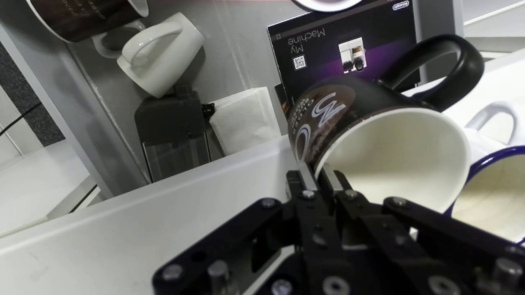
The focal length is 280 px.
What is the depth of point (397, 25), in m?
0.412
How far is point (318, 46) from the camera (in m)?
0.418
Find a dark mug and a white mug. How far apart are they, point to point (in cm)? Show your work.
Dark mug: pixel (380, 157), depth ≈ 21.2 cm
White mug: pixel (161, 49), depth ≈ 34.6 cm
Difference in the image plane ≈ 24.7 cm
Depth difference = 34.6 − 21.2 = 13.4 cm
Distance = √(difference in the image plane² + depth difference²) = √(24.7² + 13.4²) = 28.1 cm
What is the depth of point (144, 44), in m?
0.314
